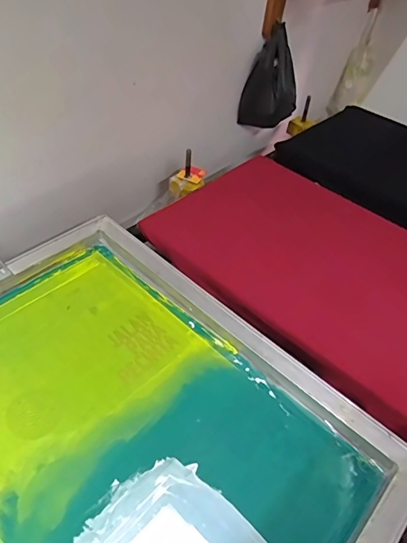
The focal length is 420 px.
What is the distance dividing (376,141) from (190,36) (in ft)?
2.002

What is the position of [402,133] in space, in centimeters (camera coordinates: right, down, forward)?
(56.2, -38.9, 120.2)

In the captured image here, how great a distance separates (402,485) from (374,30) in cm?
134.3

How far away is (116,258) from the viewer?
0.774m

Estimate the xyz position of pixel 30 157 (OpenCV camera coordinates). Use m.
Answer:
(-0.398, -0.261, 0.977)

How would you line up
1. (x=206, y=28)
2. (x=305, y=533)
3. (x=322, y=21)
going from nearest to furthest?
(x=305, y=533)
(x=206, y=28)
(x=322, y=21)

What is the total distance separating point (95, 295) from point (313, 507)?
0.443 m

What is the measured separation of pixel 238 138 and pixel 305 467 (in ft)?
3.069

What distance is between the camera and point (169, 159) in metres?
1.098

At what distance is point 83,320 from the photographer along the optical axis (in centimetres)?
66.9

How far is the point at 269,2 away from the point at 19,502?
1.090 metres

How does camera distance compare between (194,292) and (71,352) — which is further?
(194,292)

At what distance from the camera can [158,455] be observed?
1.757 feet

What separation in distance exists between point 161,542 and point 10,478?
192 mm

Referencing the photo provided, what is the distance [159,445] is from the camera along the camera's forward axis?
54.2 cm

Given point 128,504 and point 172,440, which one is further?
point 172,440

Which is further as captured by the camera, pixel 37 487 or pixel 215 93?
pixel 215 93

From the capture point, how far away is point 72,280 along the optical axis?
72.9cm

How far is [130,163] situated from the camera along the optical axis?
108.0 centimetres

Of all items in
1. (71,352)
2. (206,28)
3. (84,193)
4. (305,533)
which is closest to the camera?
(305,533)

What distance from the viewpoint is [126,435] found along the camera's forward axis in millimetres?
543

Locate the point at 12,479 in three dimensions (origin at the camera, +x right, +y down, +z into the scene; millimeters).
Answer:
(-226, 246, 502)

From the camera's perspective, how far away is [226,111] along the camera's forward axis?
1.153 m
